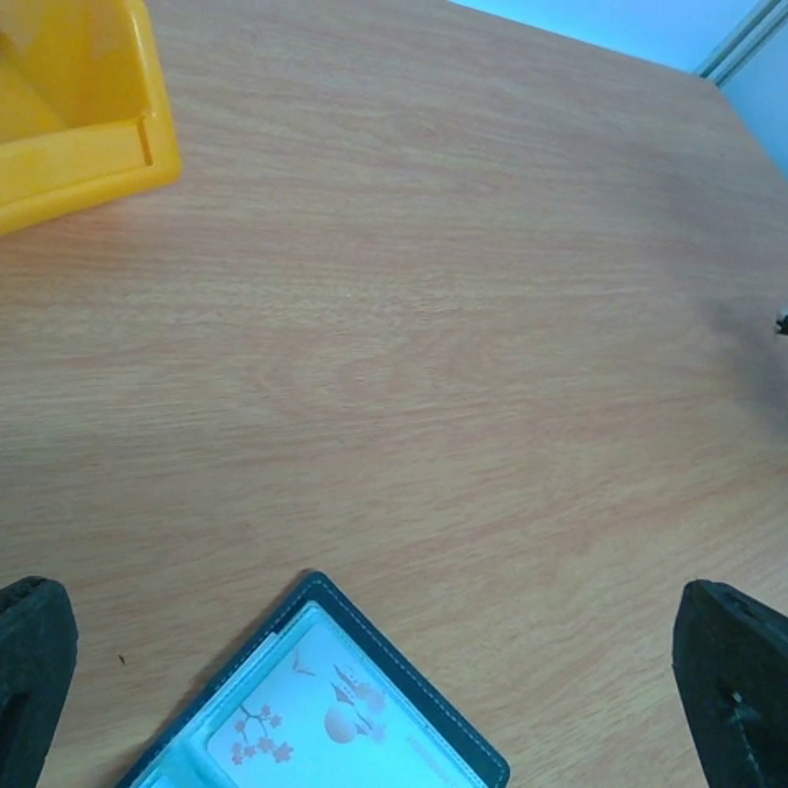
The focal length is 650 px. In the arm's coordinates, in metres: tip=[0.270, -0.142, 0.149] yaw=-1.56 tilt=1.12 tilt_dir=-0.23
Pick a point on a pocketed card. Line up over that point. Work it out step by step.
Pocketed card: at (318, 706)
Going straight down, the gripper lands at: (181, 727)
Error right in the picture ≈ 0.042 m
Error up in the picture ≈ 0.009 m
Picture right, in the arm's axes = (cos(yaw), sin(yaw)) = (cos(-1.56), sin(-1.56)) = (0.011, -1.000)
Picture up, in the arm's axes = (-sin(yaw), cos(yaw)) = (1.000, 0.011)
Move = error right × picture right + error up × picture up = 0.042 × (0.011, -1.000) + 0.009 × (1.000, 0.011) = (0.009, -0.042) m
Target = tip + move = (0.270, -0.142) + (0.009, -0.042) = (0.279, -0.184) m
Length of the move = √(0.009² + (-0.042)²) = 0.043 m
Already lined up (within 0.02 m)? 0.043 ≥ 0.02, so no
